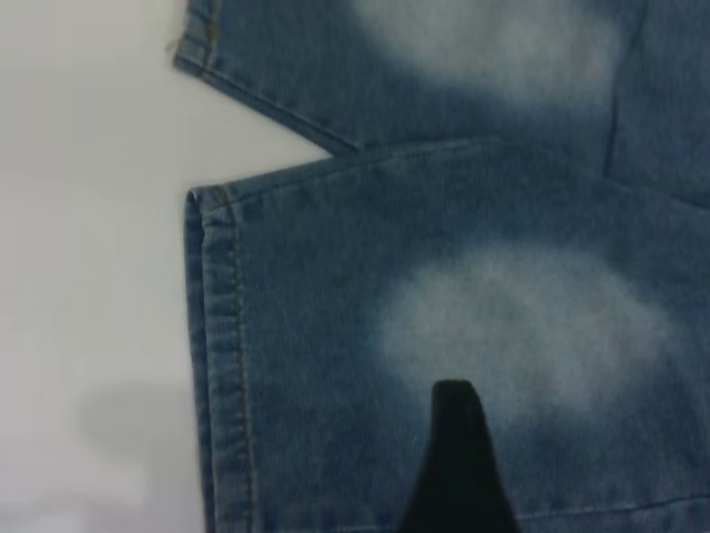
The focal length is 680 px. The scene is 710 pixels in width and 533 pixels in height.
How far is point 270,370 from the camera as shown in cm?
30.4

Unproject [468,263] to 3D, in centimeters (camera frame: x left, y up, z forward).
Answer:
(-5.1, 0.5, 32.8)

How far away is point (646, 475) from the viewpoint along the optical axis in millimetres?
325

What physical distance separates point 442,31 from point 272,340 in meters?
0.178

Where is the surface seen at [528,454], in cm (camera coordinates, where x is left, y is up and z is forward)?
(-7.7, -8.4, 31.8)

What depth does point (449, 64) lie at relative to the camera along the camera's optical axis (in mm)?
343

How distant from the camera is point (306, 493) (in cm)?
29.7

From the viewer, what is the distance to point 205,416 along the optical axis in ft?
0.973

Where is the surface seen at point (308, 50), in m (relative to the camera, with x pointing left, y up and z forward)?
(0.025, 0.107, 0.328)

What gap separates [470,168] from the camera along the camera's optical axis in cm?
33.3

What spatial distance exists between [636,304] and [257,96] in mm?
210

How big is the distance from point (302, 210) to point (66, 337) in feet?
0.381

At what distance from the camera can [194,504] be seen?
0.289 m

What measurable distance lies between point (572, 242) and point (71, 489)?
252mm

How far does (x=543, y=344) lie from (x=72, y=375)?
213 mm

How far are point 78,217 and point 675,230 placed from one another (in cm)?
28.6

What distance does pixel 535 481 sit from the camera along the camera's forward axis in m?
0.316

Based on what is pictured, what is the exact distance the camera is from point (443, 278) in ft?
1.066
